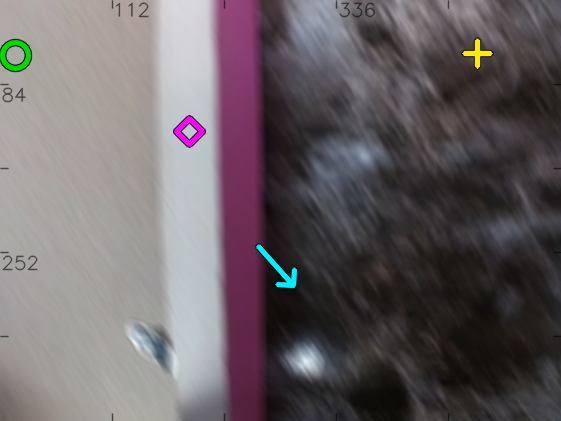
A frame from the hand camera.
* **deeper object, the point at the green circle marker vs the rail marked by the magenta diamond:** the point at the green circle marker
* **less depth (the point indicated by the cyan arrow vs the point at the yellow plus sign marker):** the point at the yellow plus sign marker
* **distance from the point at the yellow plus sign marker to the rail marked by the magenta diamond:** 0.061 metres
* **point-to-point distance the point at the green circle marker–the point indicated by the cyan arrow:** 0.118 metres
